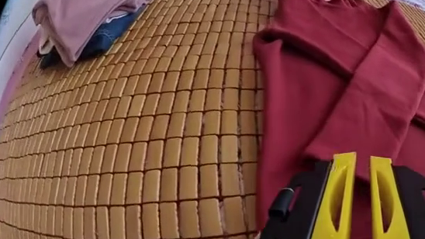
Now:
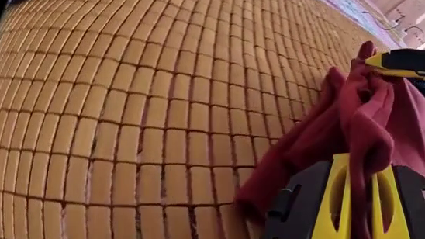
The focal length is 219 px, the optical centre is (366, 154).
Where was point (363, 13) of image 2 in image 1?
out of view
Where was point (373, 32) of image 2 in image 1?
out of view
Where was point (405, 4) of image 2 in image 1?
out of view
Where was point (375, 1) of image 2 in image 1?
out of view
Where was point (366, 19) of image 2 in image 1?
out of view
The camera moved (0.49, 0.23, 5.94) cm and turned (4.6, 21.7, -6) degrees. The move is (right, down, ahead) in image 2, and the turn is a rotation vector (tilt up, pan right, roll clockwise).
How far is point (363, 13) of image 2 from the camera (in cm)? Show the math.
In image 1: out of view, so can't triangulate
Depth by eye ≈ 102.6 cm
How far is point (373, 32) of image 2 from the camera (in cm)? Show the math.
In image 1: out of view, so can't triangulate
Depth by eye ≈ 92.2 cm
